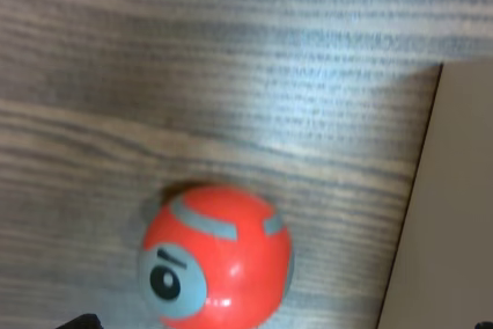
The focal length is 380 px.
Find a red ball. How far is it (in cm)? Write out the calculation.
Position in the image: (215, 260)
Edges: (139, 262), (292, 262)
Apparent size = 292 - 139 = 153 px
Real size ≈ 5.3 cm
Distance from the camera = focal length · real size / apparent size = 380 · 5.3 / 153 = 13.2 cm
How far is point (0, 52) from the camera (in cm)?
14.3
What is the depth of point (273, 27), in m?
0.157
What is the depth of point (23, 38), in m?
0.143
